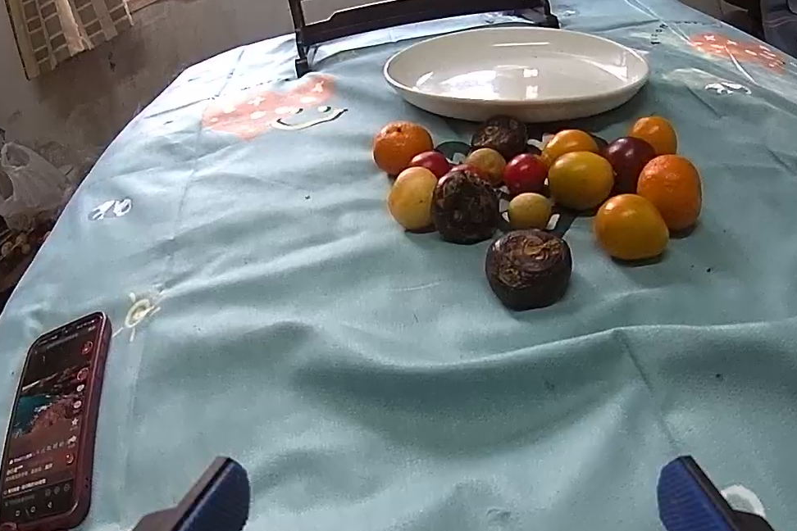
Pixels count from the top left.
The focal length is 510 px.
> For someone facing the camera, would it be right to tell them the phone is on their left compared to the dark brown fruit at (526,267)?
No.
> Held up as a printed transparency and seen from its printed side, which side of the dark brown fruit at (526,267) would the phone be on, right or left?
Left.
